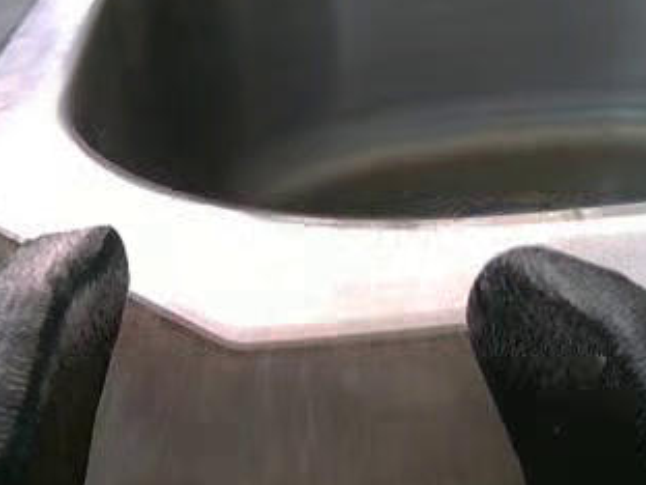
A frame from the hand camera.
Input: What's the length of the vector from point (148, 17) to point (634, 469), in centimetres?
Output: 37.6 centimetres
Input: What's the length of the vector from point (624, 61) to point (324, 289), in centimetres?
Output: 51.2 centimetres
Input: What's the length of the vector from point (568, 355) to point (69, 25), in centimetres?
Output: 25.7 centimetres
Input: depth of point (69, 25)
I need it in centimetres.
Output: 29.5 centimetres
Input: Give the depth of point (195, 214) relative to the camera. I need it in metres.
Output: 0.167 metres
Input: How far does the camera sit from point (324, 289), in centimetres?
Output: 14.1 centimetres
